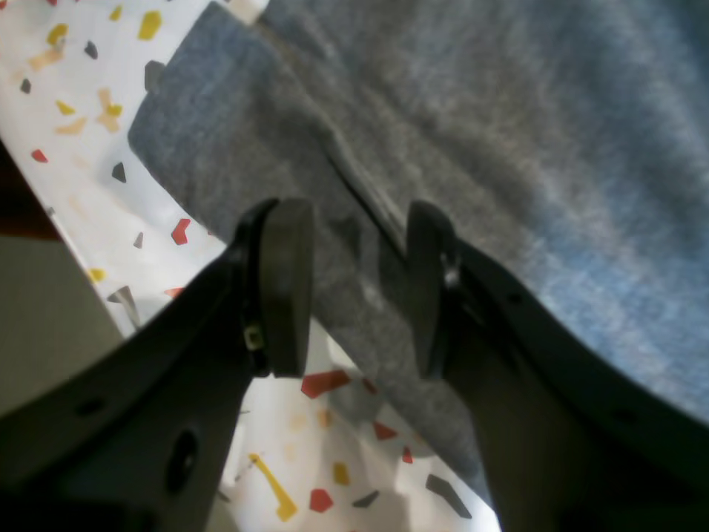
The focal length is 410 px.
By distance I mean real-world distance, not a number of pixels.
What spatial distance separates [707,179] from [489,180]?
2.47 inches

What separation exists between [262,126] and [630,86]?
126 millimetres

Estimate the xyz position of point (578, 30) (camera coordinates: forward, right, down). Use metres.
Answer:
(0.130, 0.072, -0.076)

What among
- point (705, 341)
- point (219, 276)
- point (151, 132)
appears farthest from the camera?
point (151, 132)

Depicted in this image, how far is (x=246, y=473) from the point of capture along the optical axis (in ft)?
0.548

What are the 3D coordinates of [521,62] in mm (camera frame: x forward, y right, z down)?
(136, 56, -68)

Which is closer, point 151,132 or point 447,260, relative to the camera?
point 447,260

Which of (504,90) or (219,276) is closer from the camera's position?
(219,276)

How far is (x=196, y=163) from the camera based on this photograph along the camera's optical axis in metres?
0.161

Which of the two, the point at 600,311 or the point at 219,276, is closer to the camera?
the point at 219,276

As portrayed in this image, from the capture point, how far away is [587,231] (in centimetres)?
13.2

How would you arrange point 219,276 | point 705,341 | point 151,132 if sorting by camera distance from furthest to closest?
point 151,132
point 705,341
point 219,276

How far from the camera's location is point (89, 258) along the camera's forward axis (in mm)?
181

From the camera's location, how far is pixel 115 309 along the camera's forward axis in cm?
17.8

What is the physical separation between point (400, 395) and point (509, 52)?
12.5 centimetres

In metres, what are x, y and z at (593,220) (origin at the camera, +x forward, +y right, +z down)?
(0.131, 0.077, -0.015)

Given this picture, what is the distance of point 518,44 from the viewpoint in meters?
0.135

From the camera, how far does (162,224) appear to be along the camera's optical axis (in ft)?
0.586

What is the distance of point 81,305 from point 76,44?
123.3cm

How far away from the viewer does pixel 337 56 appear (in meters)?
0.154

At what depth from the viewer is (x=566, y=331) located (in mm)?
70

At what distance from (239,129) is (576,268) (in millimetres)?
132

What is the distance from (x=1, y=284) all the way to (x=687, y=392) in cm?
170.8
